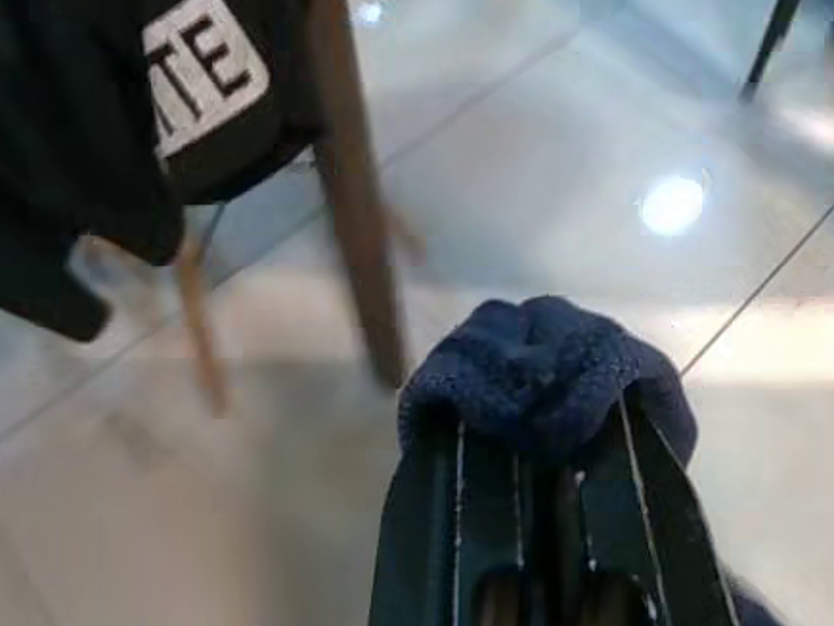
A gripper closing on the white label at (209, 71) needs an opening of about 6.0 centimetres.
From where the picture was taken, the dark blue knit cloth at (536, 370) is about 8.2 centimetres away.
